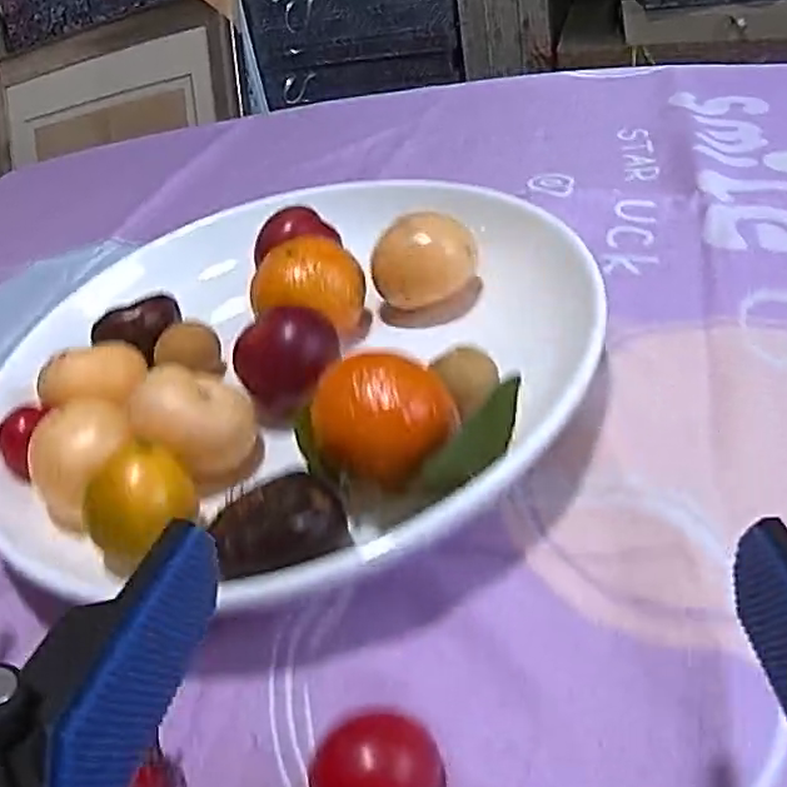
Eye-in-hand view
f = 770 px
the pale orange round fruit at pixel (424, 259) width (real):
4cm
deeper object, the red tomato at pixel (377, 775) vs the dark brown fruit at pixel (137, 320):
The dark brown fruit
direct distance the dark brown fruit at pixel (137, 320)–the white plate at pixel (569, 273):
18cm
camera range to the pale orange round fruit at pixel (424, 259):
31cm
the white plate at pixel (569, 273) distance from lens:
30cm
